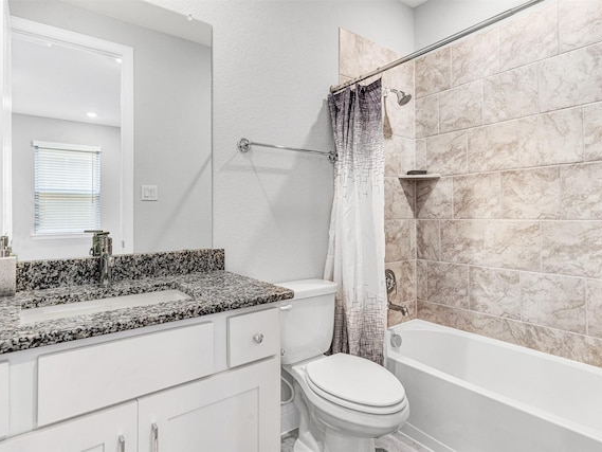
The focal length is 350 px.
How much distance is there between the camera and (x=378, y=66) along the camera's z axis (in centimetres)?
235

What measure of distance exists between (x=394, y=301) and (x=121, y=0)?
223 centimetres

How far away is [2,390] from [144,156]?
98 cm

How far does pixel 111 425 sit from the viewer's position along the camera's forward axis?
3.01 ft

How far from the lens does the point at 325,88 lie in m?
2.06

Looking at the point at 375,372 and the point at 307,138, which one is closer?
the point at 375,372

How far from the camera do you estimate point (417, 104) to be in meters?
2.52

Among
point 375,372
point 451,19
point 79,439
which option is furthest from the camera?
point 451,19

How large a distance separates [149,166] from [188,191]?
192 mm

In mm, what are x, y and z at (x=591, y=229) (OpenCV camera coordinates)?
(1459, 15, 1737)

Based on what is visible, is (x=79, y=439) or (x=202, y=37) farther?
(x=202, y=37)

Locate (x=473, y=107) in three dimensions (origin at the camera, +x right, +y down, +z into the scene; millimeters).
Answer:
(1091, -750, 2191)

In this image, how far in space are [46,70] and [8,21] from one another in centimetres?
18

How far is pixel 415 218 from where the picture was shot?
2.54 metres

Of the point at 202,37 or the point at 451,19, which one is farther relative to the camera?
the point at 451,19

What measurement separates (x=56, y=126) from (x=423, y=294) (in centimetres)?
235

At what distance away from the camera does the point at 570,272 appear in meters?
1.81

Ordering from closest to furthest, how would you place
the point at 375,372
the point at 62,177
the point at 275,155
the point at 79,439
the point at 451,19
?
the point at 79,439
the point at 62,177
the point at 375,372
the point at 275,155
the point at 451,19

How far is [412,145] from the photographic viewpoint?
2534 mm

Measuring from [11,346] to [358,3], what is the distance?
96.6 inches

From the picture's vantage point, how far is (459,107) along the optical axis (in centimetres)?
226

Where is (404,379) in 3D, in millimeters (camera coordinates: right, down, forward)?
(564, 834, 1883)

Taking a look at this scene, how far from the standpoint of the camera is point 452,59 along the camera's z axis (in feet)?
7.55
